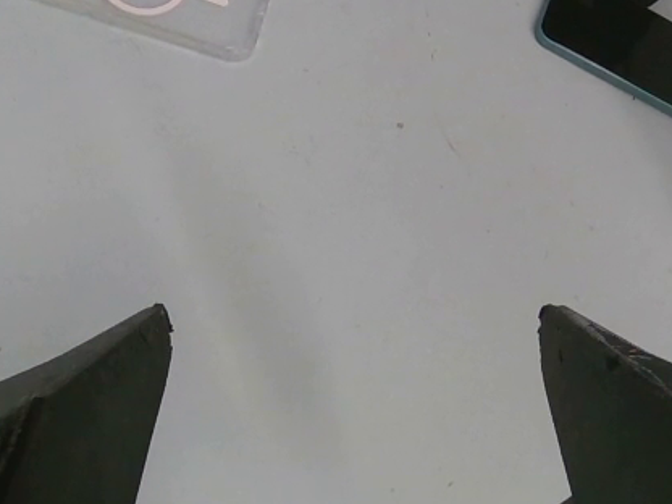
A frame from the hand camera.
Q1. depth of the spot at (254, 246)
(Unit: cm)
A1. approx. 36.1cm

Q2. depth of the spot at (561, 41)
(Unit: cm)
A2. approx. 43.3cm

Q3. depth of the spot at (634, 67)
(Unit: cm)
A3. approx. 44.2cm

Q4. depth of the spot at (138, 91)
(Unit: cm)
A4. approx. 36.6cm

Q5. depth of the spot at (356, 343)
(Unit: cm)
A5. approx. 36.2cm

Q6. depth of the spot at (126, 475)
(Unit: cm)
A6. approx. 12.4cm

